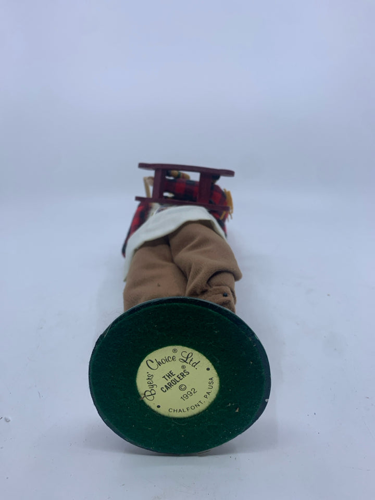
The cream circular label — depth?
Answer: about 272 mm
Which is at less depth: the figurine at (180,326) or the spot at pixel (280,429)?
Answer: the figurine at (180,326)
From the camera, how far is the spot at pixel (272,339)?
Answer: about 380 mm
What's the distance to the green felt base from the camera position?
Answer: about 265 mm
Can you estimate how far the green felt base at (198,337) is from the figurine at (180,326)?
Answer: about 11 mm
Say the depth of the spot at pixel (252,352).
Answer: about 266 mm
